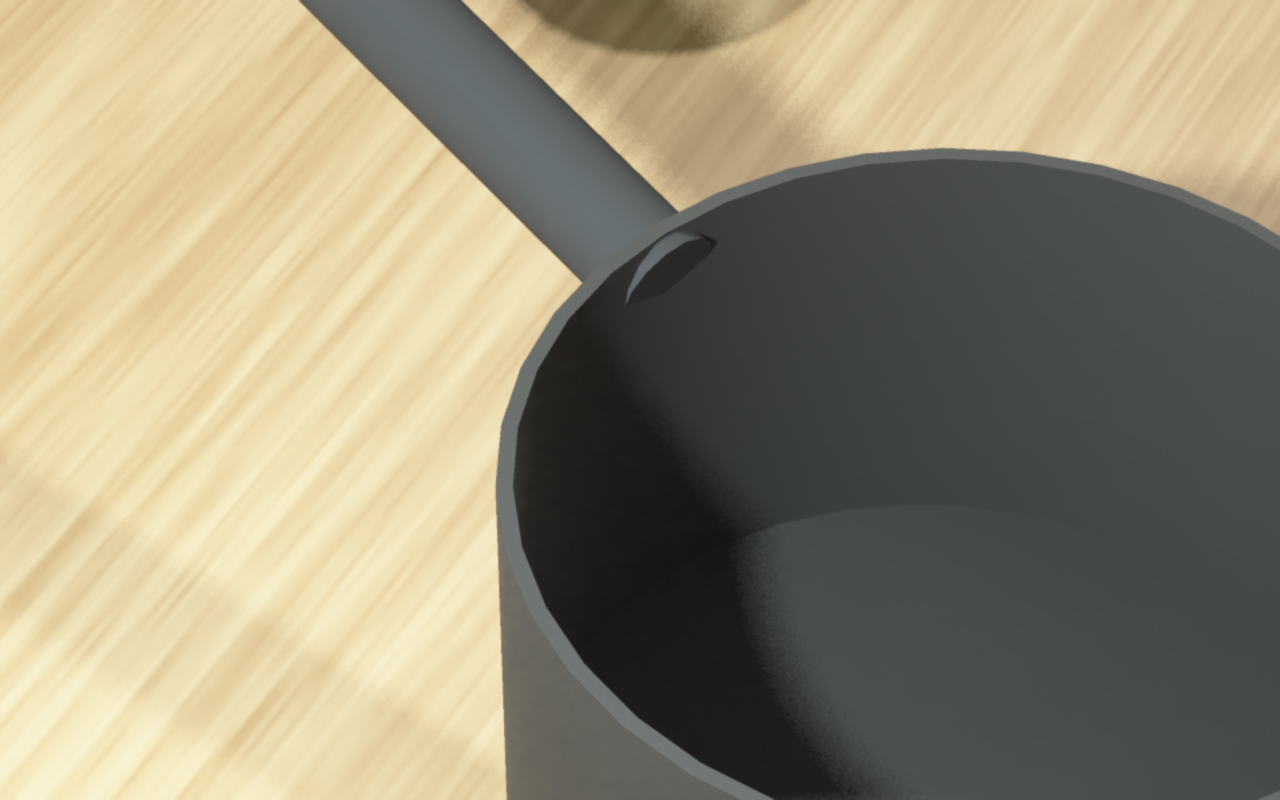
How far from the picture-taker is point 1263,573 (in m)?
0.907

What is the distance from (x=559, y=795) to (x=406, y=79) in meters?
0.148

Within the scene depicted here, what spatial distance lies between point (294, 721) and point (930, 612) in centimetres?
12.5

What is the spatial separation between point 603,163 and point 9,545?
0.151m

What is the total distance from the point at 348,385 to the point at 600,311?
12.2 cm

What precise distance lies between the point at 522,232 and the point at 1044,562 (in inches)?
5.58

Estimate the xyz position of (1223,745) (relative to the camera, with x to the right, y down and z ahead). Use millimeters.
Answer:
(111, 66, 895)

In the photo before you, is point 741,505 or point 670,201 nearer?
point 741,505

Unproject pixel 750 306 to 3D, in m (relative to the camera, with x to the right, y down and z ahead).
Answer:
(0.021, -0.018, 0.886)

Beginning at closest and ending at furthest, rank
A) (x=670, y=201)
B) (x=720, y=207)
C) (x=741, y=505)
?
(x=720, y=207) < (x=741, y=505) < (x=670, y=201)

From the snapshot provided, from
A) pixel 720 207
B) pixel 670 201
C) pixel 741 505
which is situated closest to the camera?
pixel 720 207

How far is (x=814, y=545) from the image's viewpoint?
0.928 metres

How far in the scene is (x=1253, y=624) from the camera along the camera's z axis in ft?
3.007

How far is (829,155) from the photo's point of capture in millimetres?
1014

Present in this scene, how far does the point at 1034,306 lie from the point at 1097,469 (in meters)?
0.042

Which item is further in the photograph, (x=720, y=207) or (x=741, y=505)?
(x=741, y=505)

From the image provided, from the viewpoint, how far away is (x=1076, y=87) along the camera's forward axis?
1031 mm

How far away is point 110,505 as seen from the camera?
93.7 cm

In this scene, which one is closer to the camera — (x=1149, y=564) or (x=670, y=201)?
(x=1149, y=564)

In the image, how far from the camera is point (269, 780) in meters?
0.888

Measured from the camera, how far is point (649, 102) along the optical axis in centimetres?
102.5

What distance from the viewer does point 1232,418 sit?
2.926 feet

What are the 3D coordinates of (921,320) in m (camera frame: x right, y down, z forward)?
(0.054, -0.015, 0.902)
